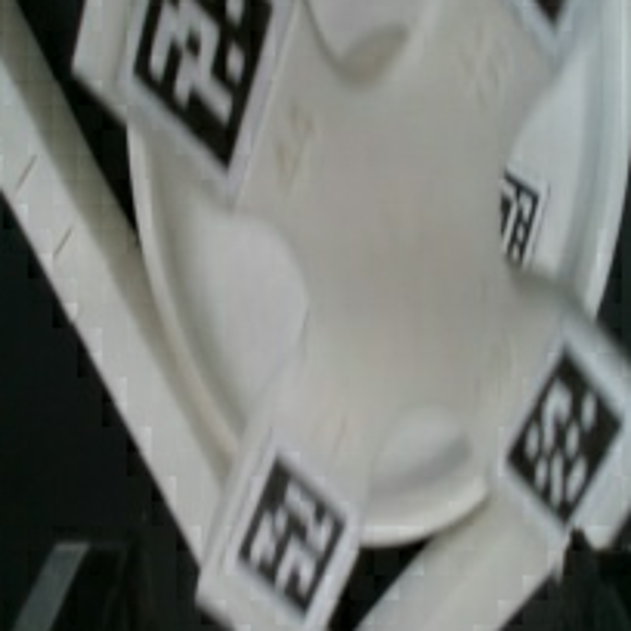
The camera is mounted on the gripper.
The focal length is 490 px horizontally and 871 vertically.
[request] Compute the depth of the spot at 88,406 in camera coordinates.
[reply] about 24.3 centimetres
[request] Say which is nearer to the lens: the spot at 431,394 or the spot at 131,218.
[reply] the spot at 431,394
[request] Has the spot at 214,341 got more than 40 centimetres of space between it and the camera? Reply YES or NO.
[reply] NO
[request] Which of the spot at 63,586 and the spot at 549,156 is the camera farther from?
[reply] the spot at 549,156
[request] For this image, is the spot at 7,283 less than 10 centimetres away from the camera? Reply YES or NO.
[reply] NO
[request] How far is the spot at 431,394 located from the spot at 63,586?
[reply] about 7.4 centimetres
